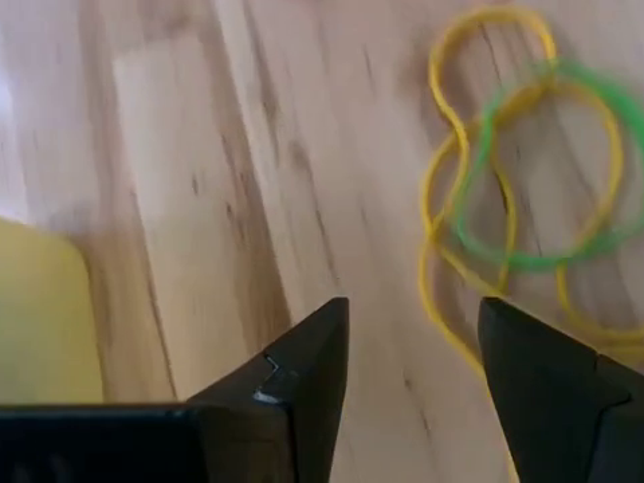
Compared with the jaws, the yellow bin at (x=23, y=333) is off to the left.
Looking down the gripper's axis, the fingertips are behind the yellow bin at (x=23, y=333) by 0.2 inches.
